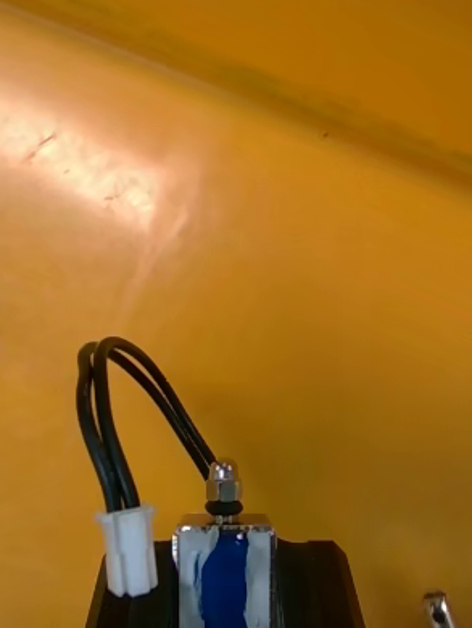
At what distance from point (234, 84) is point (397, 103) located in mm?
36

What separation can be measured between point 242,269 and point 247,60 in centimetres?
4.4

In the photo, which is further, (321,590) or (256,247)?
(256,247)

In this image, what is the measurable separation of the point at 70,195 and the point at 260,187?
0.137 feet

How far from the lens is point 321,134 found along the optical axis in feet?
0.461

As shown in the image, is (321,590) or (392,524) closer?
(321,590)

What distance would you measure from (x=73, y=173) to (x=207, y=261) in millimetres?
35

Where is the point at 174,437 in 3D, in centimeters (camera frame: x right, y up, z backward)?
(-1.3, -2.6, -13.8)

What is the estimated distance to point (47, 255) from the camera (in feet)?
0.447

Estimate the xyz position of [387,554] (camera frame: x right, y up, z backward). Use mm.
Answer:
(33, -52, -141)

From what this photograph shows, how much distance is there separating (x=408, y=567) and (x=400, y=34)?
109 mm

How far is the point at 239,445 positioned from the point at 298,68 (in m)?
0.079

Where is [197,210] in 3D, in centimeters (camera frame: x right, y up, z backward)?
(-0.9, 2.3, -13.9)

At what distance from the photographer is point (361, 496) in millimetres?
141

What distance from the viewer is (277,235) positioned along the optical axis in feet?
0.460

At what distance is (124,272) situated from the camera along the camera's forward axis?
137mm

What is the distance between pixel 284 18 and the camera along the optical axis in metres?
0.104

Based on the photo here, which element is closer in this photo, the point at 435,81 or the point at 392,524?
the point at 435,81

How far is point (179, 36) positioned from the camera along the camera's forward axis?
0.122 m

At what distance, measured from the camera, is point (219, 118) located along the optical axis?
0.139 meters

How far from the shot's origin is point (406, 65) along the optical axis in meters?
0.105
